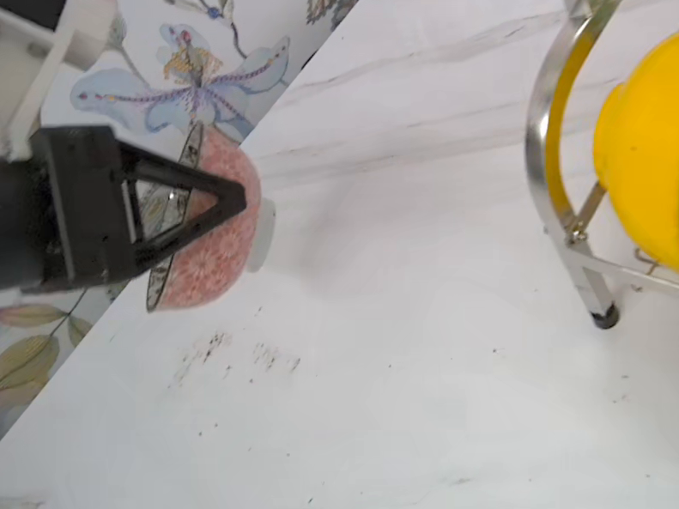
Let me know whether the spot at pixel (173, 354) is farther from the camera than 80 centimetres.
No
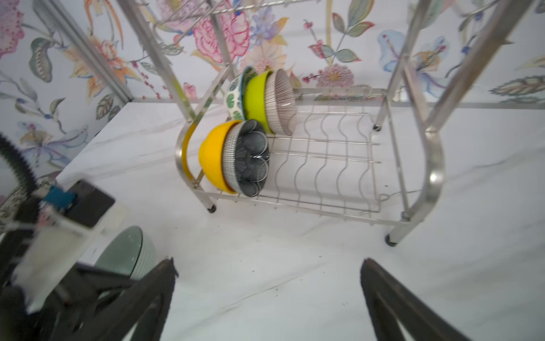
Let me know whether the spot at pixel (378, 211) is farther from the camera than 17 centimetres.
Yes
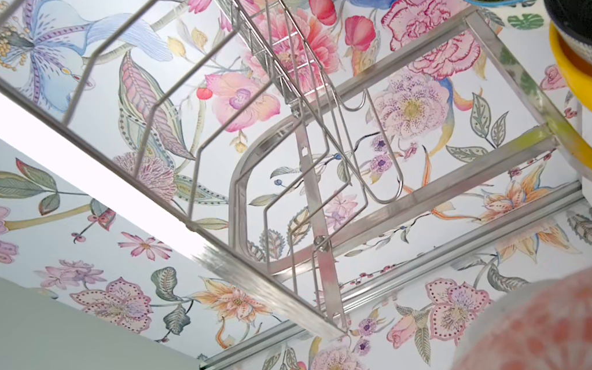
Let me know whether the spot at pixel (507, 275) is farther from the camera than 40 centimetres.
Yes
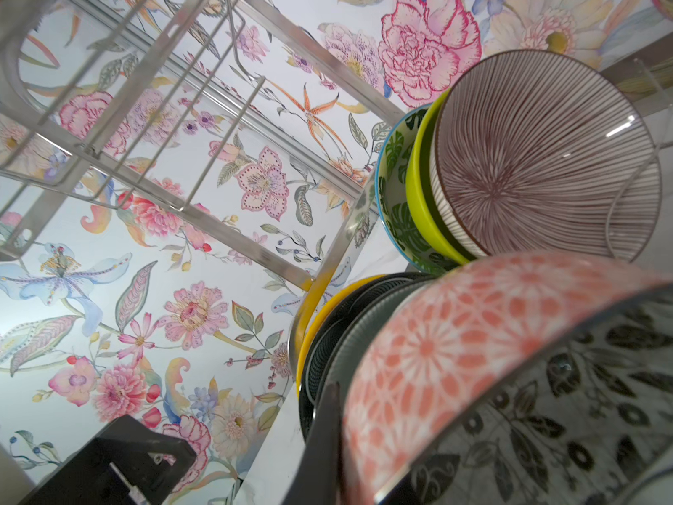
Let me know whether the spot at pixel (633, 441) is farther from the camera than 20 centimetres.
No
